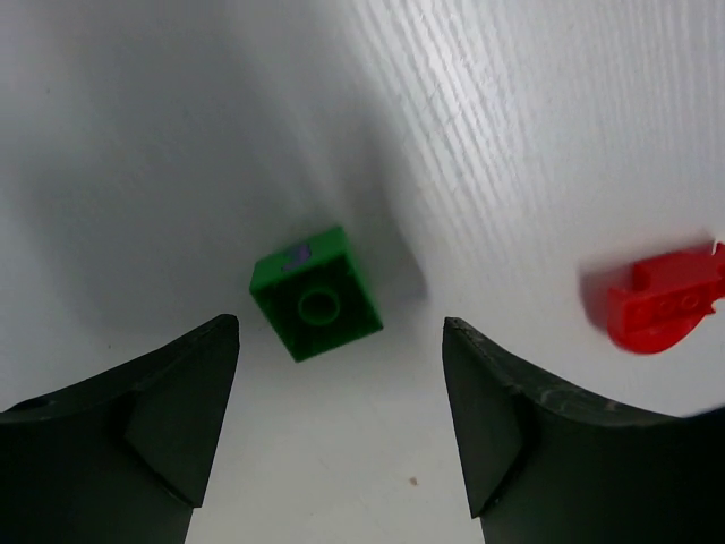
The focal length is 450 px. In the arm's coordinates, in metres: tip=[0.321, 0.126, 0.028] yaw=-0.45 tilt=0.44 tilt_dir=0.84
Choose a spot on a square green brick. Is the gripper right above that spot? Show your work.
Square green brick: at (308, 288)
Where the gripper would land: (338, 326)
Error right in the image ~ -0.010 m
Error up in the image ~ 0.018 m
Image right, in the arm's axes = (cos(yaw), sin(yaw)) = (cos(-0.45), sin(-0.45)) = (0.900, -0.435)
Image up, in the arm's axes = (-sin(yaw), cos(yaw)) = (0.435, 0.900)
Move = error right * image right + error up * image up = -0.010 * (0.900, -0.435) + 0.018 * (0.435, 0.900) = (-0.001, 0.021) m
Target = tip + move = (0.321, 0.126) + (-0.001, 0.021) = (0.320, 0.147) m
Length of the move = sqrt((-0.001)**2 + 0.021**2) = 0.021 m
Lined up (within 0.02 m)? 0.021 >= 0.02, so no
